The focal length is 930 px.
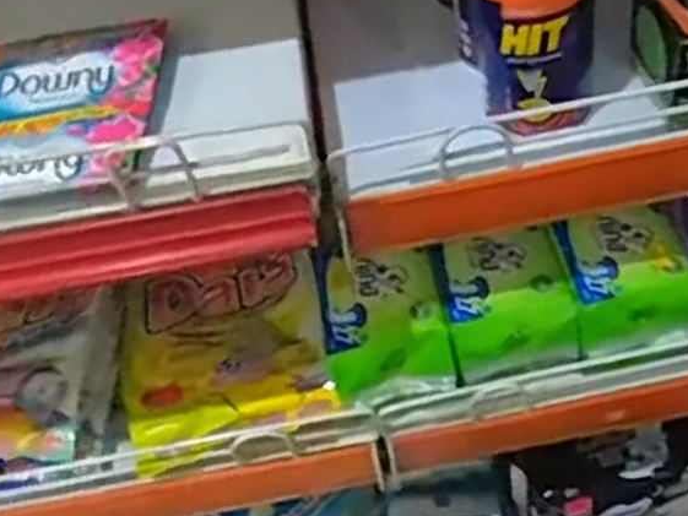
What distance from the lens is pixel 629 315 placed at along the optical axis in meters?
0.604

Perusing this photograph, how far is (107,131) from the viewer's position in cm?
49.5

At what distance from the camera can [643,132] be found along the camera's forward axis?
20.18 inches

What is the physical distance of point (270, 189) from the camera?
0.478 meters

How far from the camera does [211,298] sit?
0.729 meters

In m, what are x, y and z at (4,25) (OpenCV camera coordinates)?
(-0.247, -0.172, 0.702)

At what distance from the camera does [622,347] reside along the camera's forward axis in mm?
620

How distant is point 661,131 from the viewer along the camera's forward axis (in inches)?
20.17

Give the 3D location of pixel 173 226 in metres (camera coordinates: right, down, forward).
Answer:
(-0.088, -0.017, 0.496)

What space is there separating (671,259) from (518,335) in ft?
0.387

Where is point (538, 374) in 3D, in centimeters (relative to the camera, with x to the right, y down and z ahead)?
(13.5, 7.9, 62.8)

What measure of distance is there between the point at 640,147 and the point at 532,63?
3.33 inches

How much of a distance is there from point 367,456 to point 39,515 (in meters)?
0.236

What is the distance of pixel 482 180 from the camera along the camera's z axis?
52.6cm

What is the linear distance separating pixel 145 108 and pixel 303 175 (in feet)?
0.332

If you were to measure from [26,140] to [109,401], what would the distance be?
0.241m

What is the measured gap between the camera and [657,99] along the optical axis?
0.498 meters
